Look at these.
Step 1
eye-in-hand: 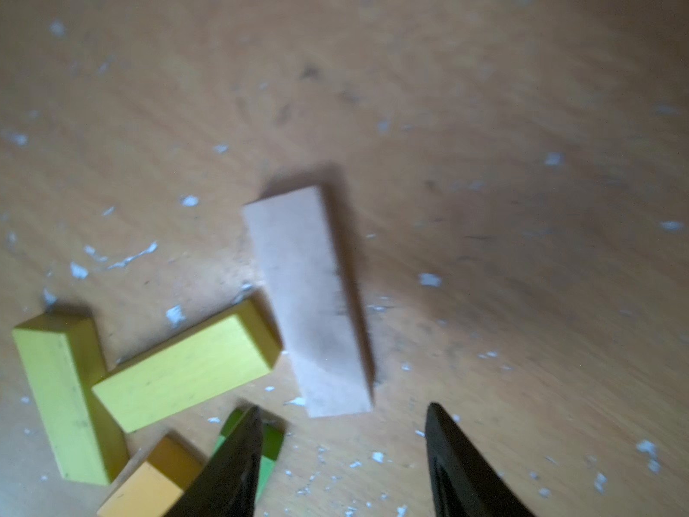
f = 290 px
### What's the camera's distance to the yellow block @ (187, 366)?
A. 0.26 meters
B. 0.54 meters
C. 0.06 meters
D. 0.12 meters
D. 0.12 meters

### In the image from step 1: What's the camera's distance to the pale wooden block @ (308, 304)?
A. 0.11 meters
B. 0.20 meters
A. 0.11 meters

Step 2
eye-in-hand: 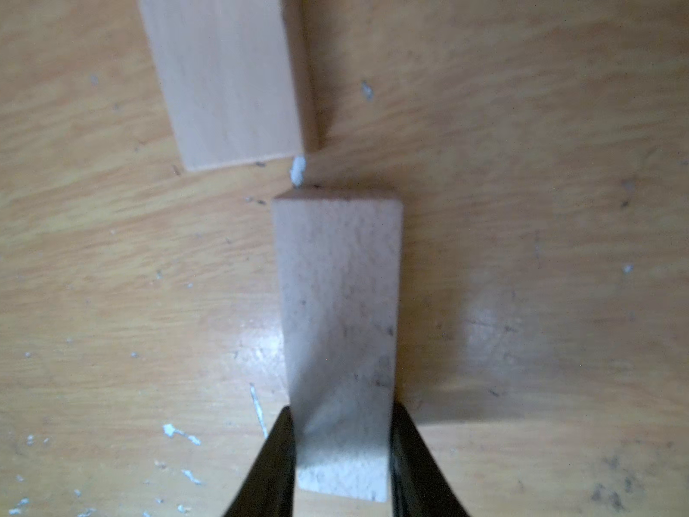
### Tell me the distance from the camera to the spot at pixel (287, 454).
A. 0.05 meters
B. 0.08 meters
B. 0.08 meters

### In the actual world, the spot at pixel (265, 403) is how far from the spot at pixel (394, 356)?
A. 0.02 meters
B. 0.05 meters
B. 0.05 meters

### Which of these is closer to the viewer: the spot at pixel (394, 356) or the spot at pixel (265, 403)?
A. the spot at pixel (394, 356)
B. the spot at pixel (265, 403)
A. the spot at pixel (394, 356)

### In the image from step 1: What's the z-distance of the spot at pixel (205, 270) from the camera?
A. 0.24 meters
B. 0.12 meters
B. 0.12 meters

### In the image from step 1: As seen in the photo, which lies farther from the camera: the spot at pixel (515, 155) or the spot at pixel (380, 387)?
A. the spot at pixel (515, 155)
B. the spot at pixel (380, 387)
B. the spot at pixel (380, 387)

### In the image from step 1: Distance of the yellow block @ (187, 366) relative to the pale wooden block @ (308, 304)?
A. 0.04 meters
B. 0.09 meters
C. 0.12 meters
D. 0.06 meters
D. 0.06 meters

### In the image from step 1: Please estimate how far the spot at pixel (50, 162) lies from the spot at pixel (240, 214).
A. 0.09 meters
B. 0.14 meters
A. 0.09 meters

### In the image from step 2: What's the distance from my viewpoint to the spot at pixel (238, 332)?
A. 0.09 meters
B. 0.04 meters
A. 0.09 meters

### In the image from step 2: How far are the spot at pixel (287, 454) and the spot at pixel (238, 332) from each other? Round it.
0.04 meters.

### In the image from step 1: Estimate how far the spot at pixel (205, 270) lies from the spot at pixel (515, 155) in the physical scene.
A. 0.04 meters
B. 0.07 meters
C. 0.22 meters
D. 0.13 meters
D. 0.13 meters

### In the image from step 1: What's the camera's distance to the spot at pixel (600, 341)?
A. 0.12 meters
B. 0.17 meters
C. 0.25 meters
A. 0.12 meters

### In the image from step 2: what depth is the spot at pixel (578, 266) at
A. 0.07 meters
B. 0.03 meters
A. 0.07 meters

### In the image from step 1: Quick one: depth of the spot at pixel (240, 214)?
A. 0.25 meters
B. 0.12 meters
B. 0.12 meters

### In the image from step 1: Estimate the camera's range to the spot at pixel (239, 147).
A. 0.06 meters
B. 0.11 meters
B. 0.11 meters

